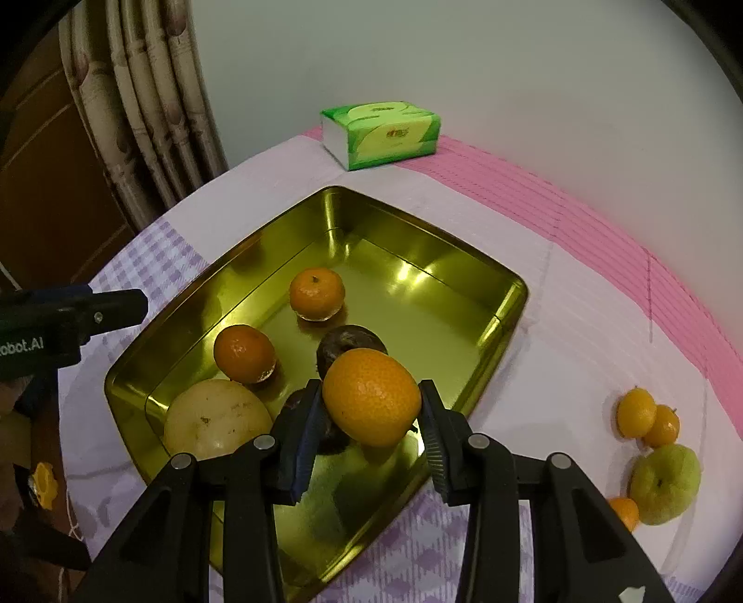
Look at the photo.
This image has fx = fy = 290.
Question: How far is the tray from me, looking through this camera?
Answer: 8.0 inches

Question: I need the width of the small orange seen at 316,290.
Answer: 1.4 inches

